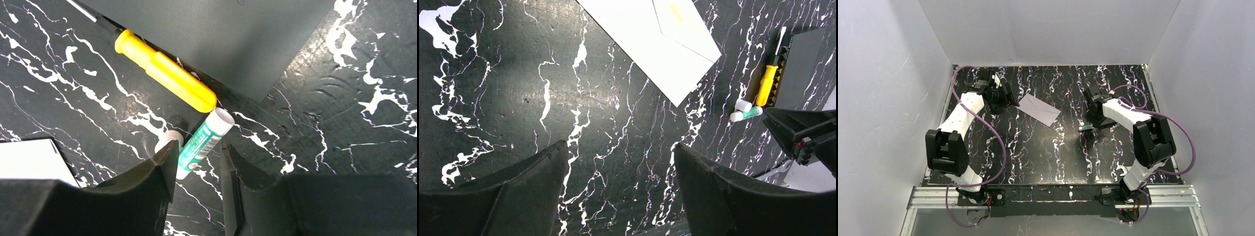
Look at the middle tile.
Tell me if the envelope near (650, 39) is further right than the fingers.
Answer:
yep
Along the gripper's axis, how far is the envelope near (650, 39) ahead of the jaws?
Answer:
6.7 in
